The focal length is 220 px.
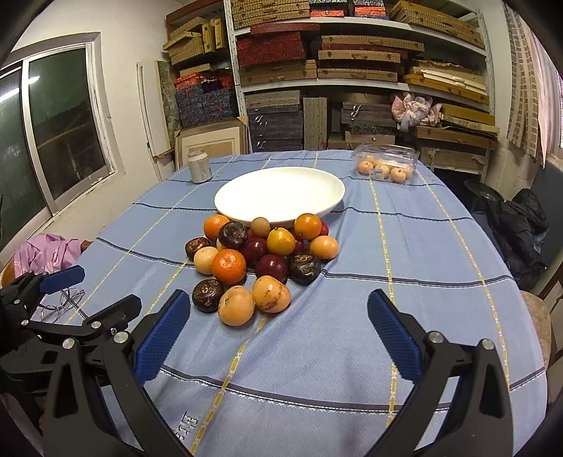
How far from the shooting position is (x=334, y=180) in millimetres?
444

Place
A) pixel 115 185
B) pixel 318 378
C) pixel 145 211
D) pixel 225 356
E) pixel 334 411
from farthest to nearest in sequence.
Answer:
pixel 115 185, pixel 145 211, pixel 225 356, pixel 318 378, pixel 334 411

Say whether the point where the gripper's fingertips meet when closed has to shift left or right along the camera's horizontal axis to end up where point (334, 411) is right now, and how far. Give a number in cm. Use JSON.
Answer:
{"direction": "right", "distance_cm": 4.8}

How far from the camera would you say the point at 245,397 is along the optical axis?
15.5 cm

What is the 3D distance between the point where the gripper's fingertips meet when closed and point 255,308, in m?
0.13

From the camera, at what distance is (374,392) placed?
143 mm

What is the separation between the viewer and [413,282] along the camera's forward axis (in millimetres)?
241

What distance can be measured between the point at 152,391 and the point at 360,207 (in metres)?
0.44

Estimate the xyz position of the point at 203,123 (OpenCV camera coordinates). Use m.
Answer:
(-0.608, -0.878, 1.536)

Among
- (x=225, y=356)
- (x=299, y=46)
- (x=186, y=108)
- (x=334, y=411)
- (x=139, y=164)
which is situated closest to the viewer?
(x=334, y=411)

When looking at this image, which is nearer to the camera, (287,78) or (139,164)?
(287,78)

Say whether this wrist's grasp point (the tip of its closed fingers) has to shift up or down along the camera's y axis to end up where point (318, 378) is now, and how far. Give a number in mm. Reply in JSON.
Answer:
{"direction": "down", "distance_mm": 101}

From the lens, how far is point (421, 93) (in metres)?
0.98

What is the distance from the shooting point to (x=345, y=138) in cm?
134.0

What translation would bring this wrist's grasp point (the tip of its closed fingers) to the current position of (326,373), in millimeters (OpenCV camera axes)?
(45, 98, 40)

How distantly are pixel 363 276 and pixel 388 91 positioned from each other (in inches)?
59.25

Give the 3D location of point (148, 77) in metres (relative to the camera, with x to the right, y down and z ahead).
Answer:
(-0.996, -1.185, 1.118)

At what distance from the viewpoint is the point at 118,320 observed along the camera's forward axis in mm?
103

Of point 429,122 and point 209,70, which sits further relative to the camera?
point 209,70

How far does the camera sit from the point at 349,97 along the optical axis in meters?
1.20

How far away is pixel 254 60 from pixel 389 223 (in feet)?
4.40

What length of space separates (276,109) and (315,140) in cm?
35.2

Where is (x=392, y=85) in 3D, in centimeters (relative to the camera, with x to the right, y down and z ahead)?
(73.9, -94.2, 100.8)

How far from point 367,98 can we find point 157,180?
1.67m

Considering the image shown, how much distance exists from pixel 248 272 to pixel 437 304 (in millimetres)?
258

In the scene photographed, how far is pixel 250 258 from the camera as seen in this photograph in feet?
0.93

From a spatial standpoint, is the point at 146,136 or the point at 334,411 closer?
the point at 334,411
